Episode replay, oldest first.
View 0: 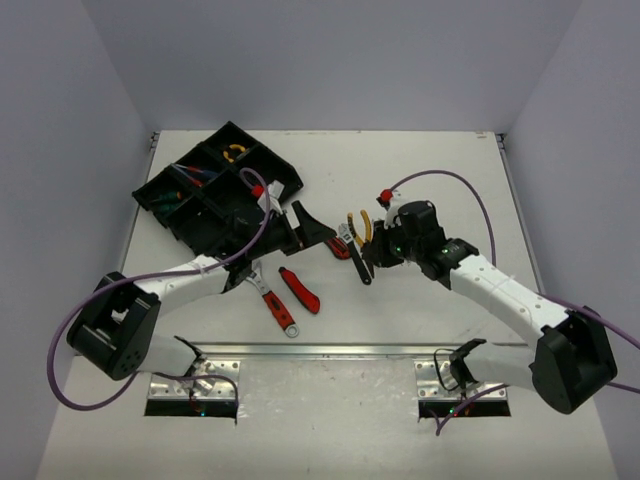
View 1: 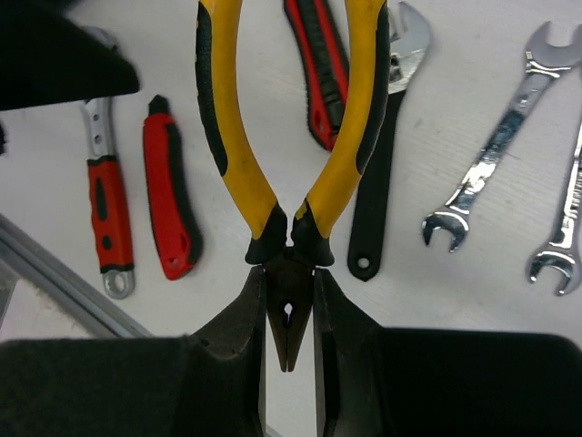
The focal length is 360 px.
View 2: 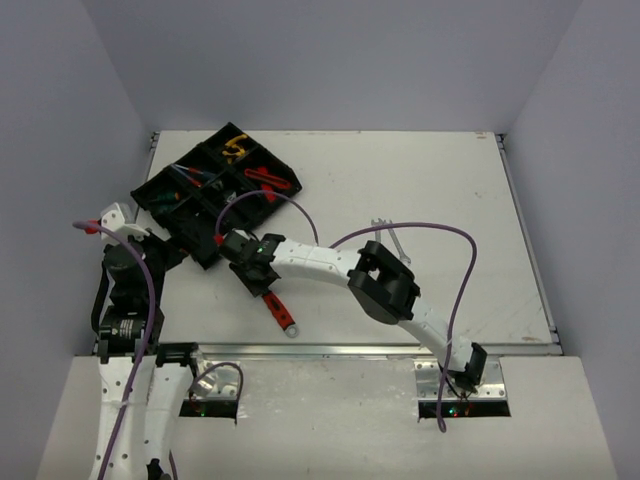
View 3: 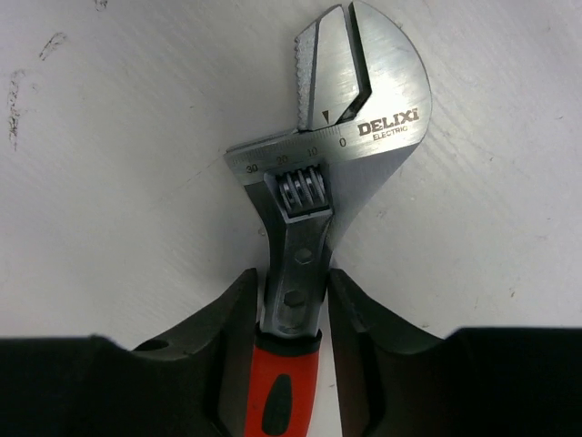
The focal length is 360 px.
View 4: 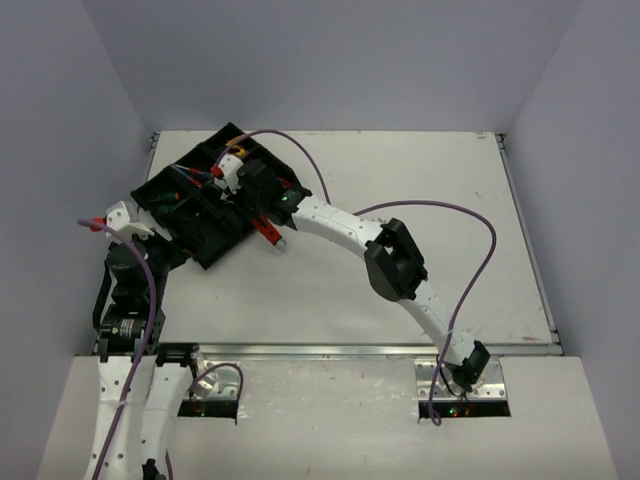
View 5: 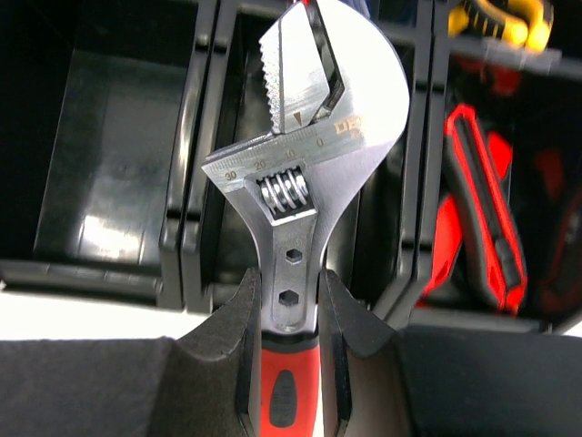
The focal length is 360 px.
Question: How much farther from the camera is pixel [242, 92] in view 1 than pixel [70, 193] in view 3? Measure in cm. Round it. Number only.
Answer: 16

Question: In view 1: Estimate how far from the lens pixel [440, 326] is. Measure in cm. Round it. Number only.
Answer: 25

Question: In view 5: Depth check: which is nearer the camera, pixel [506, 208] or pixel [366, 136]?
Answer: pixel [366, 136]

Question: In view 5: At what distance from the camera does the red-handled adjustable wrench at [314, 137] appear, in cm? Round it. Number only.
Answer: 10

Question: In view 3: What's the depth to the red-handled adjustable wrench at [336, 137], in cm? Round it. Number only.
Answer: 11

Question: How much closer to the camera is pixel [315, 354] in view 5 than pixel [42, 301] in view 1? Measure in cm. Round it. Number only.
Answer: 22

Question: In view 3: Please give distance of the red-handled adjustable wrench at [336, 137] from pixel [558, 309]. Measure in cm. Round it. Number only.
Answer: 13

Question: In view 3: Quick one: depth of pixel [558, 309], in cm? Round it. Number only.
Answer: 16

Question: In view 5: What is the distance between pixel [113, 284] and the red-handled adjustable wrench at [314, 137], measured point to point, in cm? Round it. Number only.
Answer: 16

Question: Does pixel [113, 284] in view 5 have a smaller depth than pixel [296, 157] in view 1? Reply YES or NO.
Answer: YES

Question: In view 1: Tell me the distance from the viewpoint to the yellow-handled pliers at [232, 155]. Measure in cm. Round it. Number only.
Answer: 11

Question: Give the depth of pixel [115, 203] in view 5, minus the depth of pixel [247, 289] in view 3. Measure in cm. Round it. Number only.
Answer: 12

